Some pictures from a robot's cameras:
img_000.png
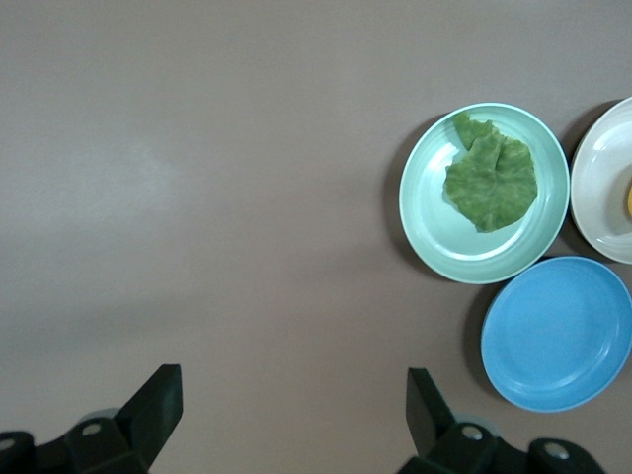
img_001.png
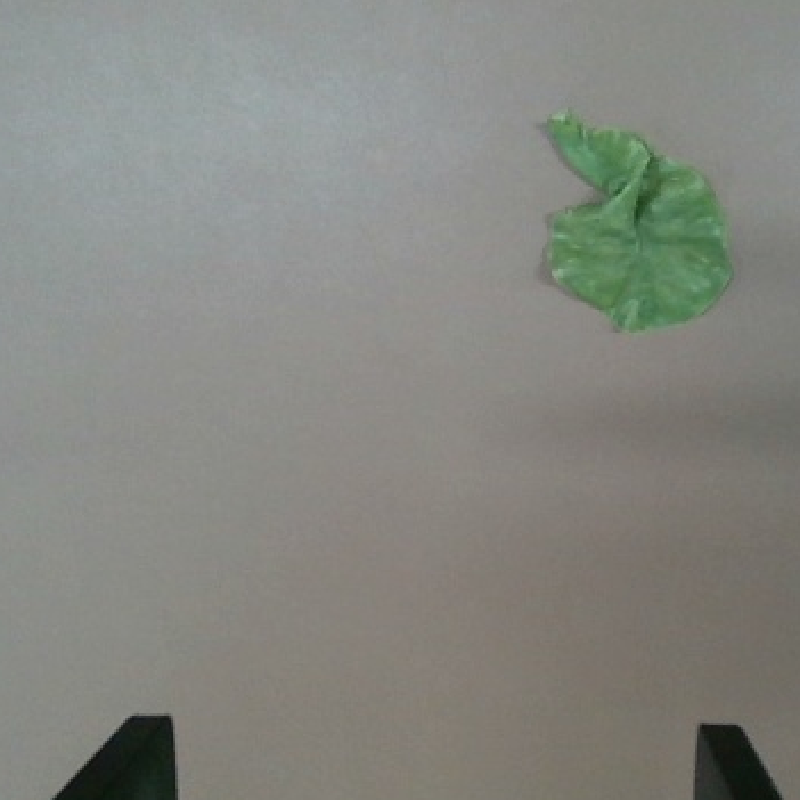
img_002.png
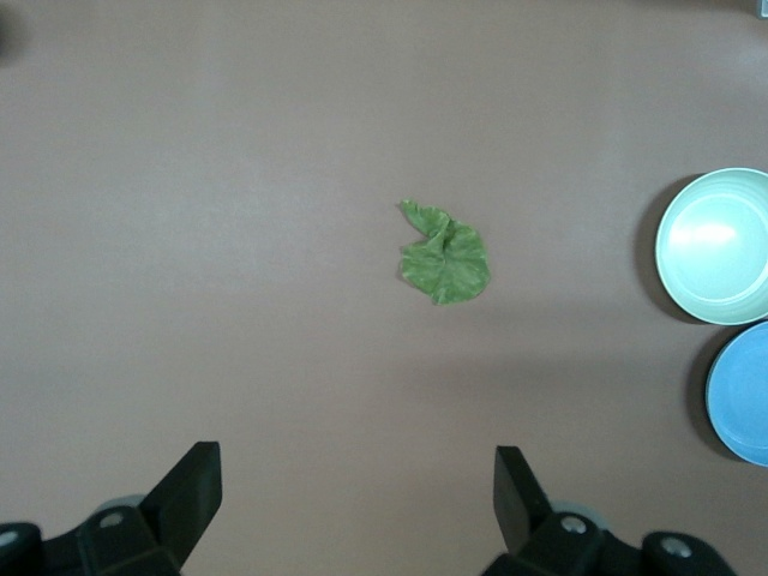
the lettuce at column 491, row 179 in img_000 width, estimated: 106 mm.
